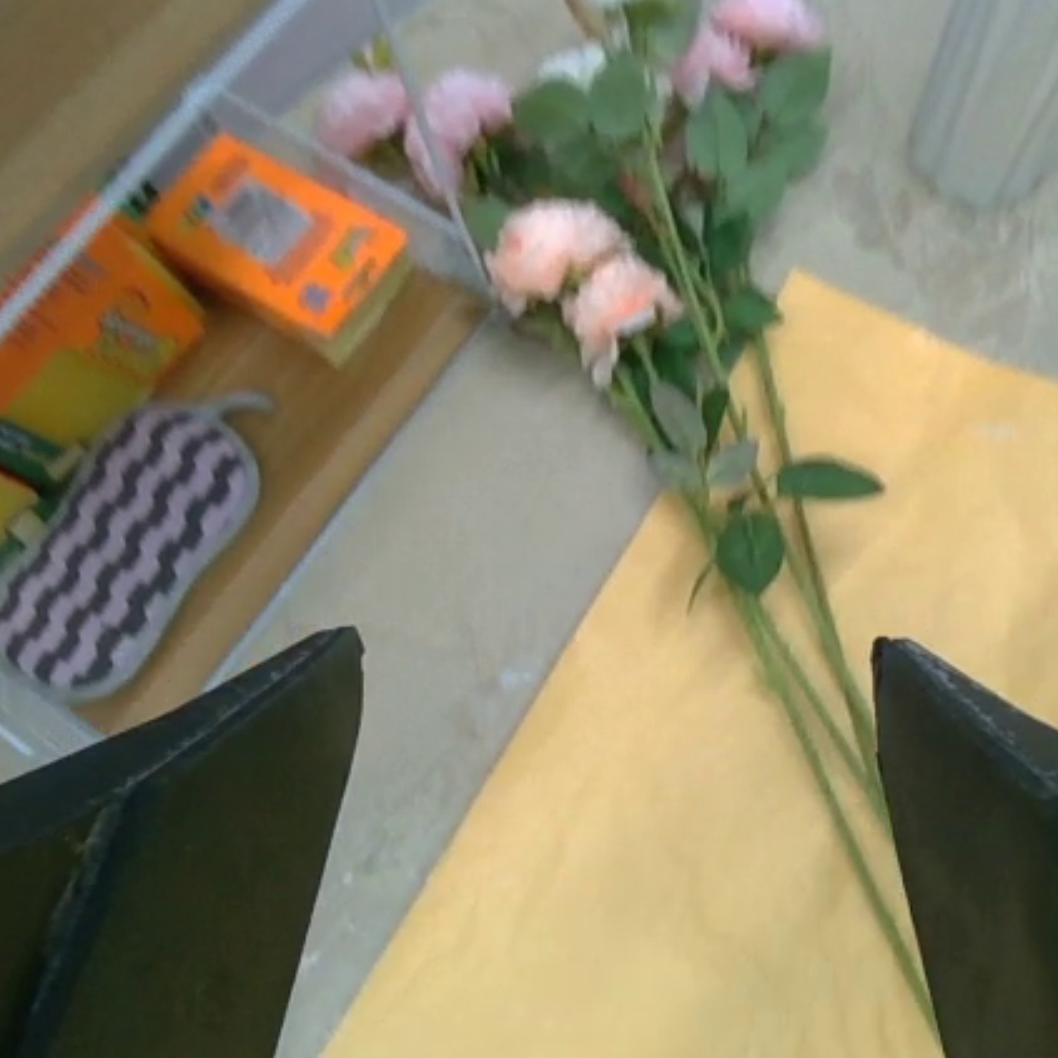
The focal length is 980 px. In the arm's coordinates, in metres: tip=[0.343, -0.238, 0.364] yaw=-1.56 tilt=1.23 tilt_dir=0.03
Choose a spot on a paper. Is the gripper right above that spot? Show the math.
Paper: at (643, 913)
Where the gripper would land: (683, 815)
Gap right in the picture ≈ -0.019 m
Gap up in the picture ≈ -0.044 m
Picture right, in the arm's axes = (cos(yaw), sin(yaw)) = (cos(-1.56), sin(-1.56)) = (0.011, -1.000)
Picture up, in the arm's axes = (-sin(yaw), cos(yaw)) = (1.000, 0.011)
Move = gap right · picture right + gap up · picture up = -0.019 · (0.011, -1.000) + (-0.044) · (1.000, 0.011) = (-0.044, 0.019) m
New position = tip + move = (0.343, -0.238) + (-0.044, 0.019) = (0.299, -0.219) m
Length of the move = √((-0.044)² + 0.019²) = 0.048 m
Lined up (within 0.02 m)? 0.048 ≥ 0.02, so no
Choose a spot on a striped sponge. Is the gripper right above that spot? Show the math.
Striped sponge: at (159, 500)
Where the gripper would land: (683, 815)
Gap right in the picture ≈ -0.259 m
Gap up in the picture ≈ 0.148 m
Picture right, in the arm's axes = (cos(yaw), sin(yaw)) = (cos(-1.56), sin(-1.56)) = (0.011, -1.000)
Picture up, in the arm's axes = (-sin(yaw), cos(yaw)) = (1.000, 0.011)
Move = gap right · picture right + gap up · picture up = -0.259 · (0.011, -1.000) + 0.148 · (1.000, 0.011) = (0.145, 0.261) m
New position = tip + move = (0.343, -0.238) + (0.145, 0.261) = (0.488, 0.023) m
Length of the move = √(0.145² + 0.261²) = 0.299 m
Lined up (within 0.02 m)? 0.299 ≥ 0.02, so no
